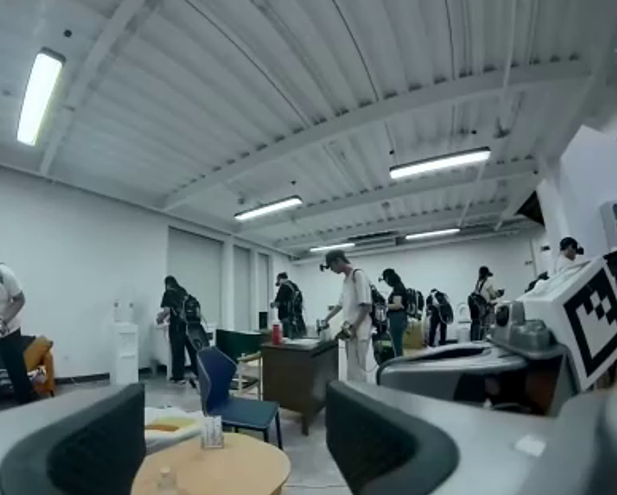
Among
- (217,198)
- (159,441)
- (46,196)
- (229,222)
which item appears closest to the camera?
(159,441)

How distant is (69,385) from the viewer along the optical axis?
1672mm

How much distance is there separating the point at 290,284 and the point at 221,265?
5.308 ft

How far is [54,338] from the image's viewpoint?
5.661 feet

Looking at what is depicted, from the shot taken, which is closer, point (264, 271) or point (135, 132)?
point (135, 132)

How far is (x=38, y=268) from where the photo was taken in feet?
5.604

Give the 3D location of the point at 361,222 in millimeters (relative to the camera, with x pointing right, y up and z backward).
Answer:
(1155, 551, -5319)

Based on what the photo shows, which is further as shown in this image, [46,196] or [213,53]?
[46,196]

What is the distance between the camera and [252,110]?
207.4 cm

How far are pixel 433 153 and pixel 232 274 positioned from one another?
13.529ft

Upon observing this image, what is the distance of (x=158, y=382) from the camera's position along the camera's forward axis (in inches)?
98.02

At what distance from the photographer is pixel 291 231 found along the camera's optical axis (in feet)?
17.181

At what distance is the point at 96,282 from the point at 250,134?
2.784 metres

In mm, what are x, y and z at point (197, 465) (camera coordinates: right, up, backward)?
(-376, -847, -640)

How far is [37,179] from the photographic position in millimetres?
1770

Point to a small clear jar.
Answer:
(166, 479)

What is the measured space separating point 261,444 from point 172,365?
8.271 feet

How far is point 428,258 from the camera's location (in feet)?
17.422
